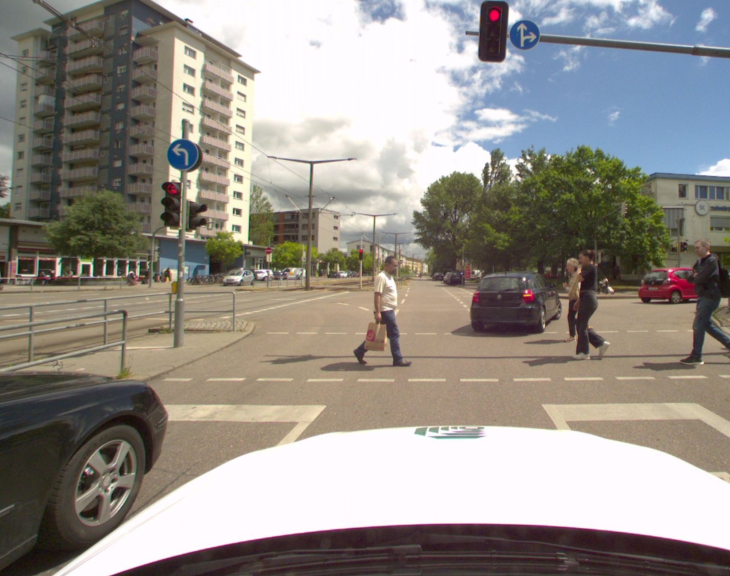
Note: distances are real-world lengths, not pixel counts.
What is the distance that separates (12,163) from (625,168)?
92.2m

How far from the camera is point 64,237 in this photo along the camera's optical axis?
146 feet

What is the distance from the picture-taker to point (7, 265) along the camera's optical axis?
5508 centimetres

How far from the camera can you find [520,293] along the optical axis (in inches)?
354

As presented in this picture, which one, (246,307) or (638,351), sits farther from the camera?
(246,307)

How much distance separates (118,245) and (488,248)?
37282mm

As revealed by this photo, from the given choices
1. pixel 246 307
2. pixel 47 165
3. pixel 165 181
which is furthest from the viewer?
pixel 47 165

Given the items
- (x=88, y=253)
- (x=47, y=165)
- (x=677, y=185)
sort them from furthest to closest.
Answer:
(x=47, y=165) → (x=88, y=253) → (x=677, y=185)

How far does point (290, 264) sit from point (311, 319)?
195ft

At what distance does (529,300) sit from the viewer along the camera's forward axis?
29.4 feet

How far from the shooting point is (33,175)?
261ft

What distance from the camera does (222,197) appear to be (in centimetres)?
7216

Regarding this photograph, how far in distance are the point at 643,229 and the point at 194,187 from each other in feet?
201

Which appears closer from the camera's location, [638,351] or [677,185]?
[638,351]

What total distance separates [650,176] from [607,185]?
26.6 feet

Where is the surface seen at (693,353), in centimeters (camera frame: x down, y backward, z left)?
(102, -580, -502)

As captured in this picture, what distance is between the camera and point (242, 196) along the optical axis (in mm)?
76202

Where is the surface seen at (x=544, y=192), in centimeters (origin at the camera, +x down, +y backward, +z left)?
(-854, -3623, -1641)

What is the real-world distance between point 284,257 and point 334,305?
5484cm

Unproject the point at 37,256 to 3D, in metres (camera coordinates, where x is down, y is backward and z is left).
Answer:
(-3.39, -51.42, 32.89)

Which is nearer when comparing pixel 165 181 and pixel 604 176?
pixel 604 176

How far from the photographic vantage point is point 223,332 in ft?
34.4

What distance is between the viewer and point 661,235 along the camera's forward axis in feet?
115
